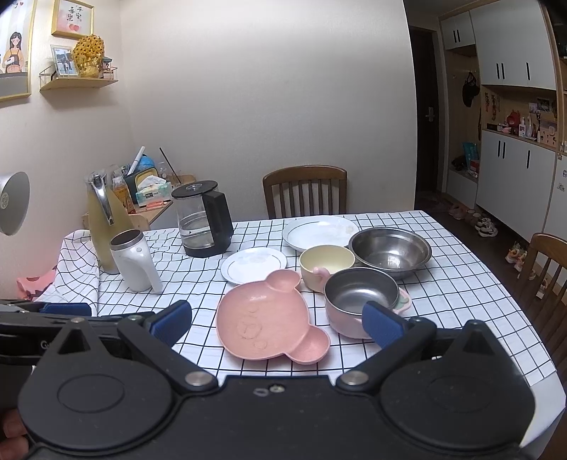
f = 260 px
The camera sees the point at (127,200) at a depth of 93 cm.
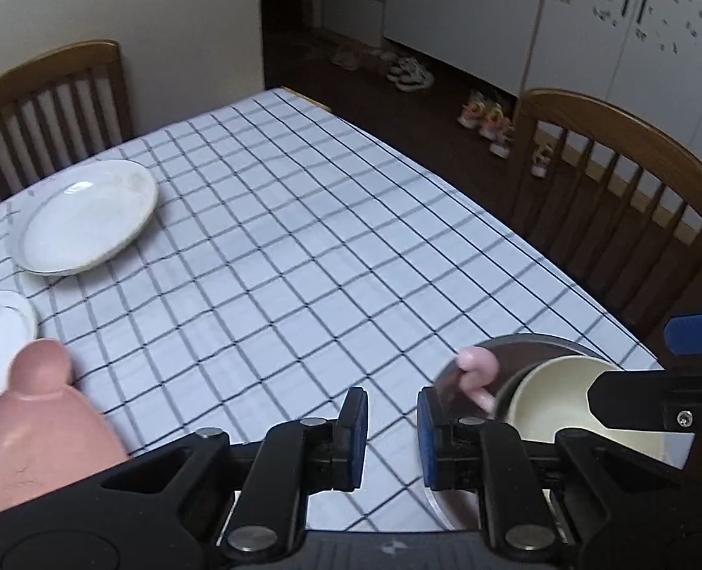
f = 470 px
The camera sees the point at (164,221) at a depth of 52 cm.
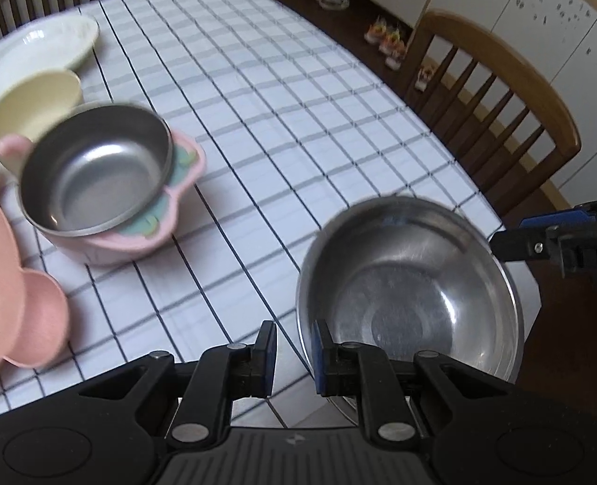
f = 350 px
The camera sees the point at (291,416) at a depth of 23 cm.
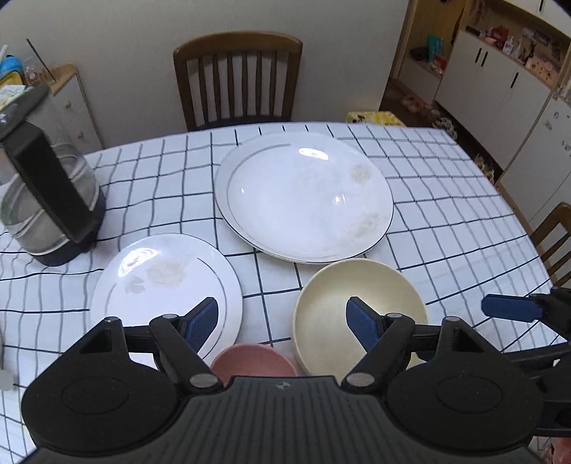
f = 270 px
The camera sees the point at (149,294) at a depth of 24 cm.
